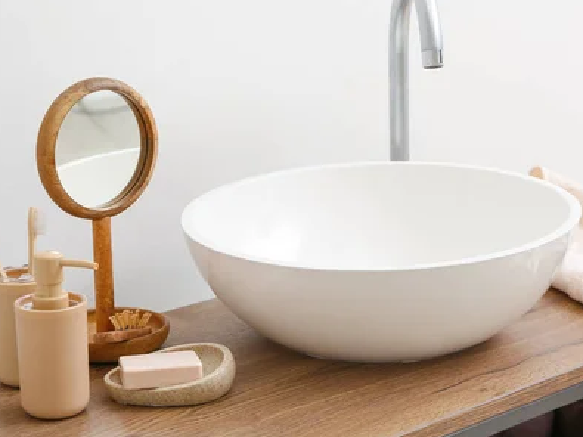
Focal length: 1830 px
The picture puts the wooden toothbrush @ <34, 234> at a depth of 1.84m.
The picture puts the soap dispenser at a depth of 1.75m.
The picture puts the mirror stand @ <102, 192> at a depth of 1.92m.
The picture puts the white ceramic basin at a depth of 2.21m.
